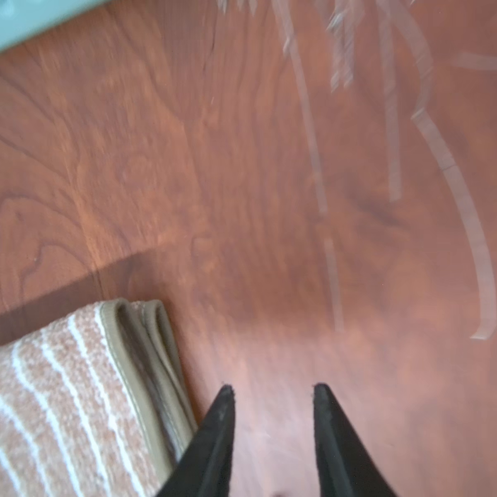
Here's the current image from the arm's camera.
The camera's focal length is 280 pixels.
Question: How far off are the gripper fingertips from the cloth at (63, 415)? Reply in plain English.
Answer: Straight-line range from the fingertips to the cloth at (63, 415): 12.3 cm.

